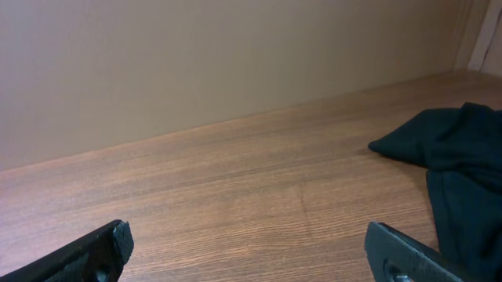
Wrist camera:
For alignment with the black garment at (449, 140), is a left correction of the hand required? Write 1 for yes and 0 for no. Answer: 0
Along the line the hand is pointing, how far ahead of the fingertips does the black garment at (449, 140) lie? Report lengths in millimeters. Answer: around 256 mm
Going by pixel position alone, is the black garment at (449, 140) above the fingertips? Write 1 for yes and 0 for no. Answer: 1
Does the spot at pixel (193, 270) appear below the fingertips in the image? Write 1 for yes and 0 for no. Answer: 1
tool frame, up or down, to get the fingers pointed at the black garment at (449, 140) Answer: down
